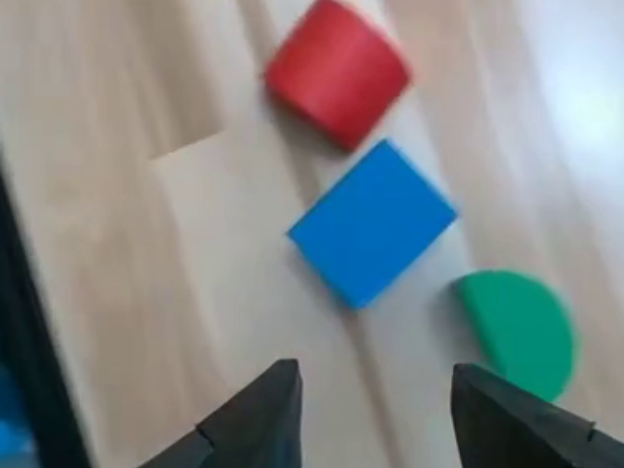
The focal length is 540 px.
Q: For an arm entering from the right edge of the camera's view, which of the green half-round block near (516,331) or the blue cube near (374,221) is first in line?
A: the green half-round block
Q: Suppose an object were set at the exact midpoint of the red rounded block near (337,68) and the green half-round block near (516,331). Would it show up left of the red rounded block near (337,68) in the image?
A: no
